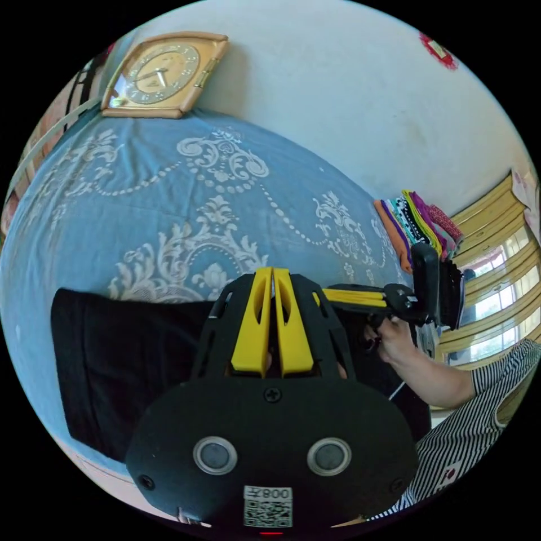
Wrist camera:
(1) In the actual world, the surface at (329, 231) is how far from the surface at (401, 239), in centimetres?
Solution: approx. 101.1 centimetres
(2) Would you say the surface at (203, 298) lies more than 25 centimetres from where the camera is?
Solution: yes
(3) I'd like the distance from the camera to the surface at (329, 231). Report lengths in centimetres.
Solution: approx. 73.6 centimetres
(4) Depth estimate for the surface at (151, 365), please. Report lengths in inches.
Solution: approx. 8.5 inches
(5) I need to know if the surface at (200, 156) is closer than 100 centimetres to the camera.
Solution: yes
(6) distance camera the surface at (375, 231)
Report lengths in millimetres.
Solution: approx. 1102 millimetres
